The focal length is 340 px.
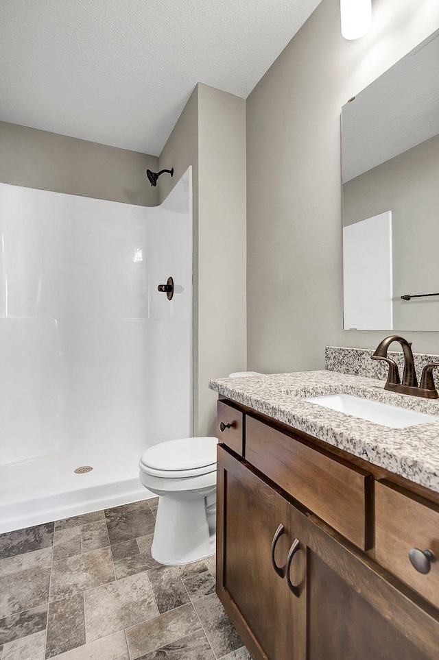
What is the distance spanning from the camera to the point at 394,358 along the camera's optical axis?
115 cm

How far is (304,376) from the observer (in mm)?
1306

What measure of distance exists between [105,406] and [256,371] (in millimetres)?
1363

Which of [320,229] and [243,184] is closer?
[320,229]

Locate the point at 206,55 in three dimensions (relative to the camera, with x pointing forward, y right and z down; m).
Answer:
(1.83, -0.07, -1.48)

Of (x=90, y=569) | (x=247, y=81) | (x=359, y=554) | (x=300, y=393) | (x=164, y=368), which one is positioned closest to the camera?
(x=359, y=554)

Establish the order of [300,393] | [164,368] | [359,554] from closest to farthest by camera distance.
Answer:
[359,554] → [300,393] → [164,368]

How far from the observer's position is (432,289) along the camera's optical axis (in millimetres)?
1065

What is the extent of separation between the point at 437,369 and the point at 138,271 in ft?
7.77

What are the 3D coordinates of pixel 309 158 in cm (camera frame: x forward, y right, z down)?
(159, 42, -81)

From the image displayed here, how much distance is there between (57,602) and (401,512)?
1.37 meters

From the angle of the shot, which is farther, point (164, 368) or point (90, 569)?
point (164, 368)

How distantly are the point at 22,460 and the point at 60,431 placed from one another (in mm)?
298

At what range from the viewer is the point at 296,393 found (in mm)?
1037

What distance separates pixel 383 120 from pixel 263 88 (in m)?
1.03

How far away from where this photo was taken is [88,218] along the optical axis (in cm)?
267

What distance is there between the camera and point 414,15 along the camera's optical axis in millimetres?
1104

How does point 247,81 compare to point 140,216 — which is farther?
point 140,216

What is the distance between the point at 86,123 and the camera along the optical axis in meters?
2.46

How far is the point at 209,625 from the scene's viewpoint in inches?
45.8

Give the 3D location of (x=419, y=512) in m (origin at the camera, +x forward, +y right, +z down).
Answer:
(0.48, 0.29, 0.26)

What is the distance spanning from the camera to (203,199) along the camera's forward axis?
2002 mm

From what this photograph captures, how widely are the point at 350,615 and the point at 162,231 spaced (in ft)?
8.14
